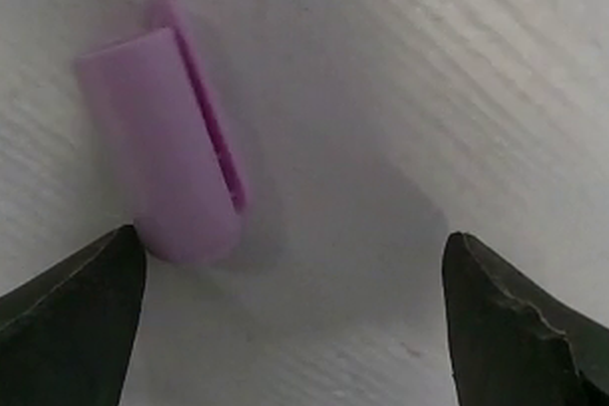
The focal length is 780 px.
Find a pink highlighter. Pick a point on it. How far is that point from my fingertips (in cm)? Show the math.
Where the fingertips would meet: at (292, 249), depth ≈ 14.9 cm
Pink highlighter: at (150, 96), depth ≈ 13.7 cm
Forward = object depth − fingertip depth = 13.7 − 14.9 = -1.2 cm
Right of the fingertips ≈ -2.4 cm
Down from the fingertips ≈ -2.8 cm
Straight-line distance = √(forward² + right² + down²) = √((-1.2)² + (-2.4)² + (-2.8)²) = 3.9 cm
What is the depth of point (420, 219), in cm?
15.3
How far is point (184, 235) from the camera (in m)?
0.146
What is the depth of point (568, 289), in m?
0.160
